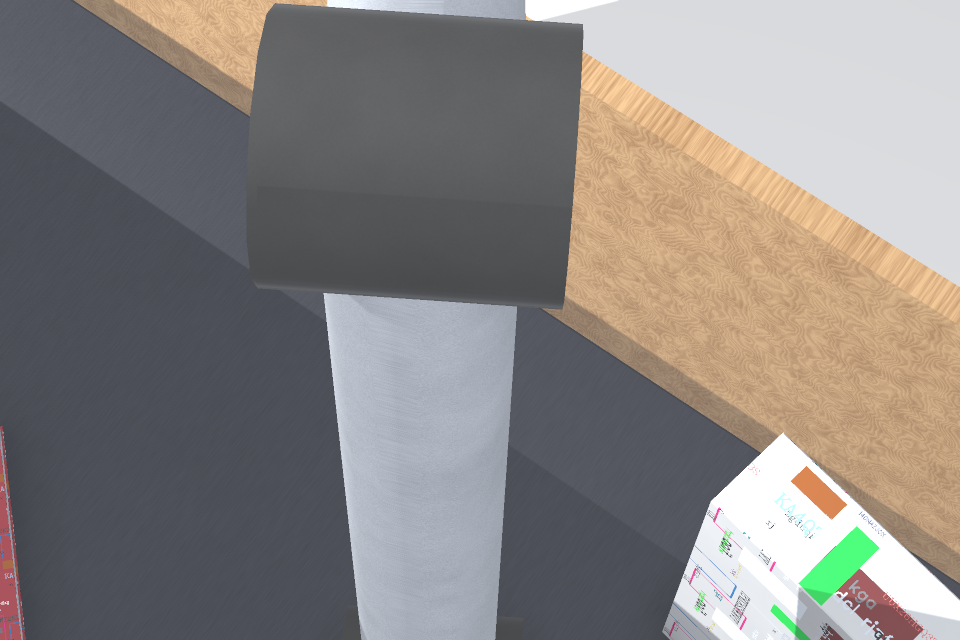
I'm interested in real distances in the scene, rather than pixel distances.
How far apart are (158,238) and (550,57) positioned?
0.837 meters

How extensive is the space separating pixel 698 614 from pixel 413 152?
2.211 ft

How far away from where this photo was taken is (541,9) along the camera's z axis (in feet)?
7.588

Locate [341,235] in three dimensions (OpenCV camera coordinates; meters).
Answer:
(-0.045, -0.027, 0.702)

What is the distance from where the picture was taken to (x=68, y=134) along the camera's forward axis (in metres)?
1.533

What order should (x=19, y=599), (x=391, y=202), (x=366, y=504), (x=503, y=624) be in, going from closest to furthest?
(x=391, y=202)
(x=366, y=504)
(x=503, y=624)
(x=19, y=599)

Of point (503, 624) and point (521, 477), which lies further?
point (521, 477)

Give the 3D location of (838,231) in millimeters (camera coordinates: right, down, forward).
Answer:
(203, -50, 1235)

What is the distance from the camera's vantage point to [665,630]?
1.397 metres

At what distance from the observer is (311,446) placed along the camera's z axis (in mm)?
1450

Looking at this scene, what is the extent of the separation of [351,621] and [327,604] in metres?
0.144

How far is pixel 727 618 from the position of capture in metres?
1.263

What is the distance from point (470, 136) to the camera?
69.1cm

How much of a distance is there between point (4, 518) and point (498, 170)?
31.71 inches

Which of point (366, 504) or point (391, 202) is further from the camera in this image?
point (366, 504)

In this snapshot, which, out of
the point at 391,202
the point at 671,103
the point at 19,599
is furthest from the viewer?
the point at 671,103

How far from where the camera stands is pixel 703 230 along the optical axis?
1323 mm

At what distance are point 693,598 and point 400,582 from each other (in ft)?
1.047

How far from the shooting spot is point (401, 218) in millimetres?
698

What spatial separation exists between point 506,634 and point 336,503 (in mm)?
211

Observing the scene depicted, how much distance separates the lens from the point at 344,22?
0.713m

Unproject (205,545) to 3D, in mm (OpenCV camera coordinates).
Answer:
(-179, 147, 1425)

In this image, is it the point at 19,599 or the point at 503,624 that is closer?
the point at 503,624
